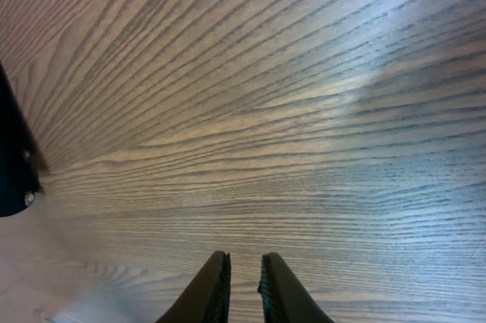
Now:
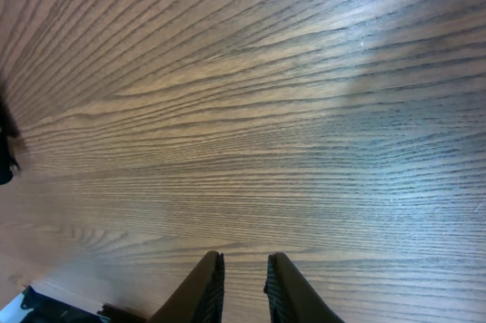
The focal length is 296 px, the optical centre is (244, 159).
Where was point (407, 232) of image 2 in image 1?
[411, 275]
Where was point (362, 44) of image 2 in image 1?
[354, 107]
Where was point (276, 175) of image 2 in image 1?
[285, 219]
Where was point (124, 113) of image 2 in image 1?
[147, 161]
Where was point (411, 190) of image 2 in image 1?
[411, 235]
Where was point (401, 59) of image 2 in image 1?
[390, 120]
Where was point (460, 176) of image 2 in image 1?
[454, 223]
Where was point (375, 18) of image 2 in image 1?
[363, 87]
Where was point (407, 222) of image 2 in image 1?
[410, 266]
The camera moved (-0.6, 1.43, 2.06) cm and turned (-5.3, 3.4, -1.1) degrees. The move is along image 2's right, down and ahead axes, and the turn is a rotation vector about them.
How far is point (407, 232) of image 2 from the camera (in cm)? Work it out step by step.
In image 1: (411, 275)
Lens distortion: small
Corrected for the turn = (411, 275) rotated by (5.3, -3.4, 1.1) degrees = (382, 244)
Parallax in x = 382 - 407 = -25 px
Pixels from centre = 382 - 244 = 138 px
Depth = (focal length * move right - pixels from centre * move ahead) / parallax = (296 * (-0.6) - 138 * 2.06) / (-25) = (-177.6 - 284.28) / (-25) = -461.88 / (-25) = 18.5 cm
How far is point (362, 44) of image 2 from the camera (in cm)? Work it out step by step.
In image 1: (354, 107)
Lens distortion: small
Corrected for the turn = (354, 107) rotated by (5.3, -3.4, 1.1) degrees = (338, 82)
Parallax in y = 82 - 44 = 38 px
Pixels from centre = 82 - 159 = -77 px
Depth = (focal length * move down - pixels from centre * move ahead) / parallax = (296 * 1.43 - (-77) * 2.06) / 38 = (423.28 - (-158.62)) / 38 = 581.9 / 38 = 15.3 cm
